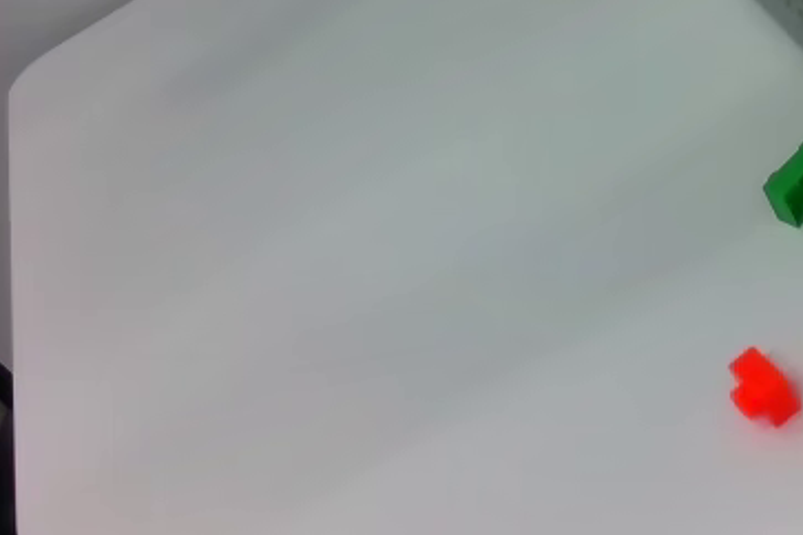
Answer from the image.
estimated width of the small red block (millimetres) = 21
